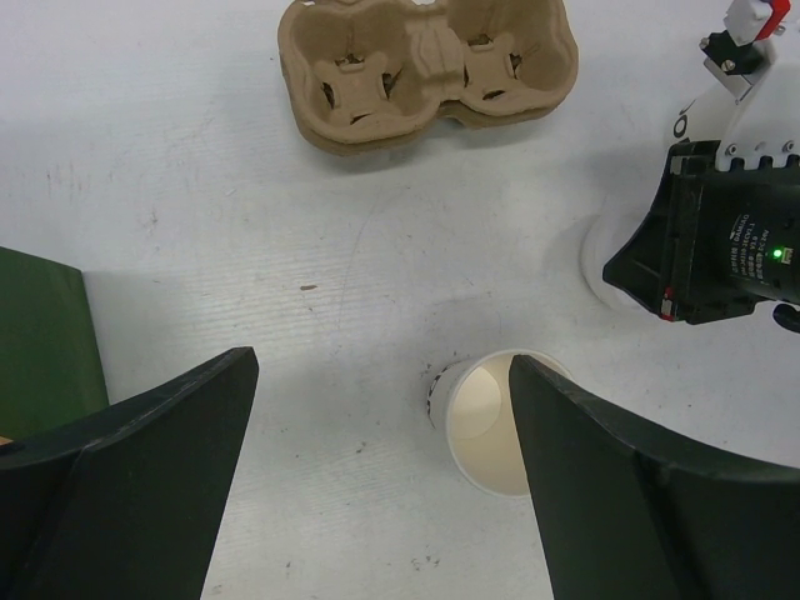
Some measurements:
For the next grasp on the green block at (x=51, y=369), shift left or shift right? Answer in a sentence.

I'm going with left.

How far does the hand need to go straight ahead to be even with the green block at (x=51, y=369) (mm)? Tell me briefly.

The green block at (x=51, y=369): 61 mm.

